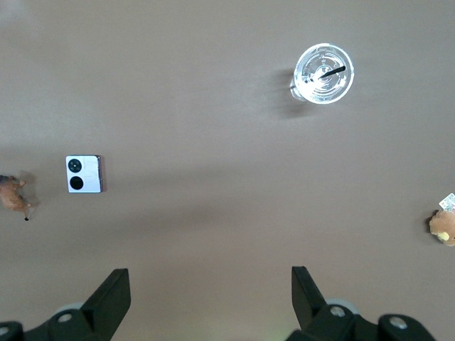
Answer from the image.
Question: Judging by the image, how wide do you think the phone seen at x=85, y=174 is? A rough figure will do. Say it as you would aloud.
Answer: eight centimetres

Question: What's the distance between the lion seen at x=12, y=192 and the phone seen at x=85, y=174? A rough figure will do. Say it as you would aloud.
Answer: seventeen centimetres

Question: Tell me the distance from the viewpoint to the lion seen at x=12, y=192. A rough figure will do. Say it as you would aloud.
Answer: sixty-two centimetres

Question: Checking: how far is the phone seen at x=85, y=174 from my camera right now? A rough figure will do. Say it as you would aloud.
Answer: sixty-two centimetres

